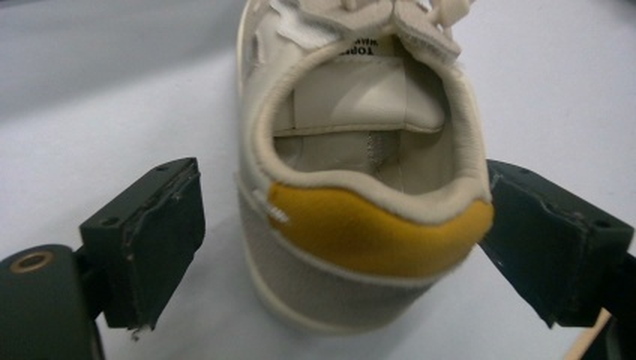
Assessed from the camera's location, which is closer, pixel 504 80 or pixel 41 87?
pixel 41 87

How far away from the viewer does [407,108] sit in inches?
3.76

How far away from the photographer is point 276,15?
0.325 ft

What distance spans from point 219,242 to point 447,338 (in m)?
0.091

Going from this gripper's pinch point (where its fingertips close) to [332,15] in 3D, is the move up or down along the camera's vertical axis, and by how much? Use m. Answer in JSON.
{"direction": "up", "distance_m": 0.037}

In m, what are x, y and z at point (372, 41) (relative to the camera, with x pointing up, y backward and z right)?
(0.041, -0.095, 0.016)

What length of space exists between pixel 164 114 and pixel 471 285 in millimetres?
143

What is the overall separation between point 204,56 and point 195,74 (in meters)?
0.012

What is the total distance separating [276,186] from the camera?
65mm

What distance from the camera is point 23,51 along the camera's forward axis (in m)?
0.132

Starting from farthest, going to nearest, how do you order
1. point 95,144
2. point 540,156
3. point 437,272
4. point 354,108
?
point 540,156, point 95,144, point 354,108, point 437,272

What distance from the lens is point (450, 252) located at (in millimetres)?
59

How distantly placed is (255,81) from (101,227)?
1.90 inches

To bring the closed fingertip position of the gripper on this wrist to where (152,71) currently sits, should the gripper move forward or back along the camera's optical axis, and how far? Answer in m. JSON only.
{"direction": "forward", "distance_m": 0.033}

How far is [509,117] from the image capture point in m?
0.177

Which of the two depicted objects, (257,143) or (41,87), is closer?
(257,143)

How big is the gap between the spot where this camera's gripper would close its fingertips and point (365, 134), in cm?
1.7

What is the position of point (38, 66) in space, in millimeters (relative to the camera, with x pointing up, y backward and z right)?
(46, -131, -113)

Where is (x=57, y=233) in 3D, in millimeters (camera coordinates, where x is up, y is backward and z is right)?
(-18, -107, -87)

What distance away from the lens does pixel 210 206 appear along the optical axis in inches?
4.80

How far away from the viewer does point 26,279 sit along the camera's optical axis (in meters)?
0.057

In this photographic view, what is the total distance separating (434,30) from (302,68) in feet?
0.117

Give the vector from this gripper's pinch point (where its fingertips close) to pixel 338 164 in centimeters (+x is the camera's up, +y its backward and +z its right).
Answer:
(0.1, -0.6, 0.2)

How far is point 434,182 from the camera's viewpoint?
100 millimetres

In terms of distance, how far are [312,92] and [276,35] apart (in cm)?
1.9

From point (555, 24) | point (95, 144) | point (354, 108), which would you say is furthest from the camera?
point (555, 24)

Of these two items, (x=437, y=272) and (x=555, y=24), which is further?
(x=555, y=24)
